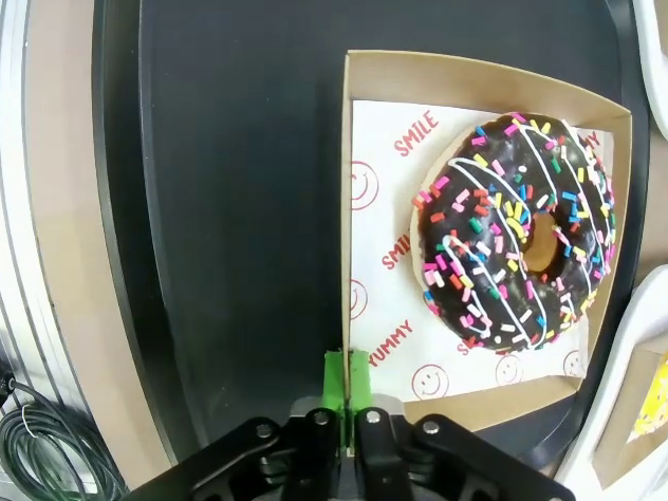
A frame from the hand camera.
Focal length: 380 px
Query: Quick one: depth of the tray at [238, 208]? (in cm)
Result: 13.8 centimetres from the camera.
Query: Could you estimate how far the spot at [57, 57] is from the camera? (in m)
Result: Depth: 0.108 metres.
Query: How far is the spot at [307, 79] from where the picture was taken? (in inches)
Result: Depth: 5.1 inches.
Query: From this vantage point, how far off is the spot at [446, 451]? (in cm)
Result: Roughly 8.3 centimetres.
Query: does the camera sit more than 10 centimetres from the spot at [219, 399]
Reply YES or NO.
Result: YES
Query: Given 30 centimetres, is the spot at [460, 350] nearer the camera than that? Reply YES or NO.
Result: YES
